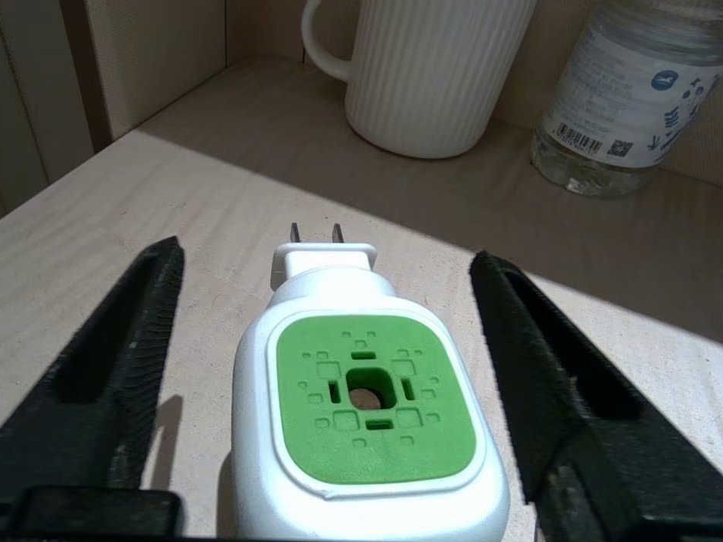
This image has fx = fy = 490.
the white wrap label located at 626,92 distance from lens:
9.6 inches
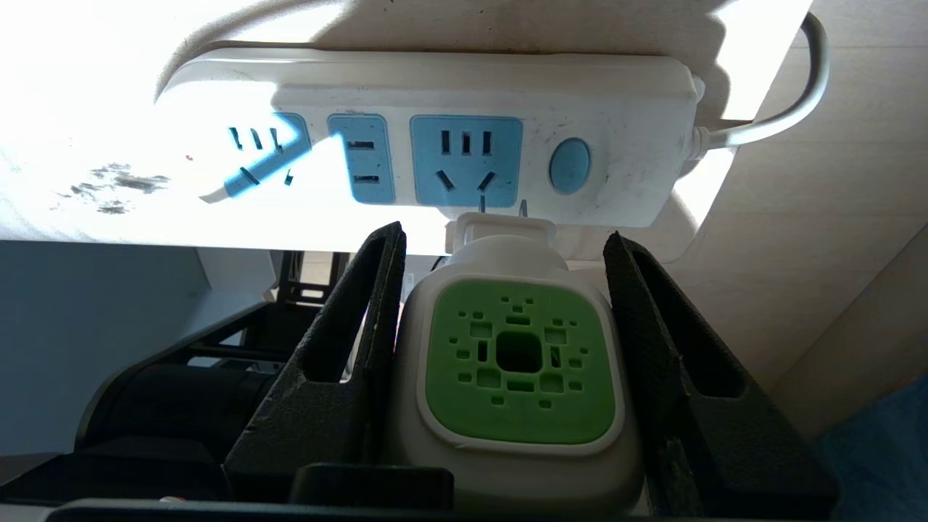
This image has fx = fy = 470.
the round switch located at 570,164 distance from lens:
6.0 inches
